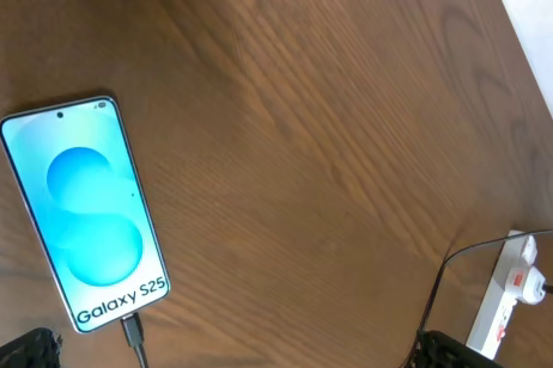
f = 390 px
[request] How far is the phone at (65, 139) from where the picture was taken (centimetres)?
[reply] 23.4 centimetres
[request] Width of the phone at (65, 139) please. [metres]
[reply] 0.070 metres
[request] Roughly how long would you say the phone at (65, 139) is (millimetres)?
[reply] 144 millimetres
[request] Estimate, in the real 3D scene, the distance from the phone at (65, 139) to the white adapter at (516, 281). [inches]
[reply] 25.1 inches
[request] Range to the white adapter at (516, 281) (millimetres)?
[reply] 572 millimetres
